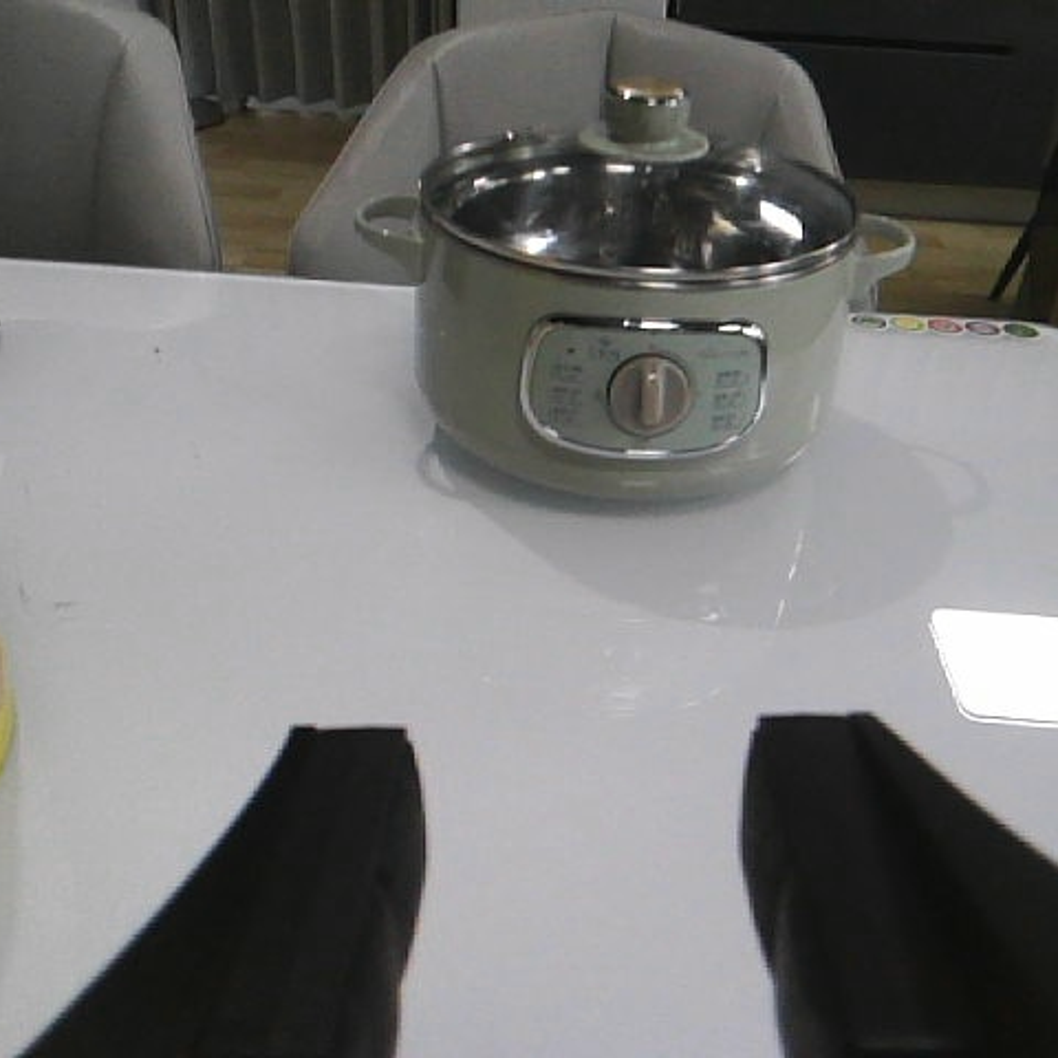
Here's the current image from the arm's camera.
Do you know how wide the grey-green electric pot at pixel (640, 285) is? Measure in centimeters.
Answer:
24.7 centimeters
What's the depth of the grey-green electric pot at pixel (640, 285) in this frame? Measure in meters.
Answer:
0.494 meters
